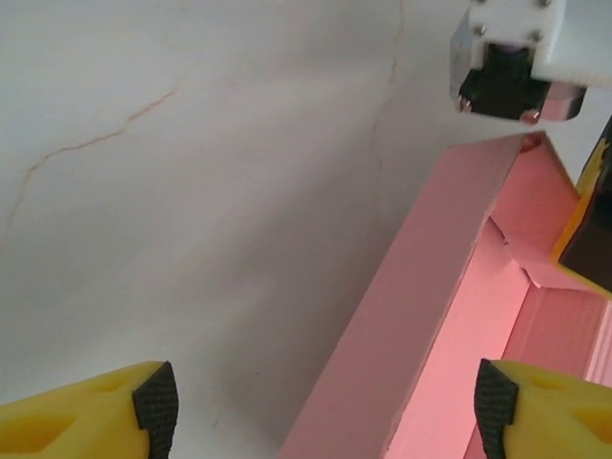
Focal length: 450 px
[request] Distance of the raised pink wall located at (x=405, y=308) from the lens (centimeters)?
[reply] Close to 14.5 centimeters.
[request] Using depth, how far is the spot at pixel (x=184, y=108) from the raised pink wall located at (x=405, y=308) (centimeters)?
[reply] The distance is about 13.9 centimeters.
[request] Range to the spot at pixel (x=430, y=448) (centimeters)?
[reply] Depth: 19.9 centimeters.
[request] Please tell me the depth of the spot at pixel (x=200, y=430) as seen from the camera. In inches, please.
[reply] 7.1 inches, roughly.
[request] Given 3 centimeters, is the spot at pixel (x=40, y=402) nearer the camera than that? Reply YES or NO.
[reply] NO
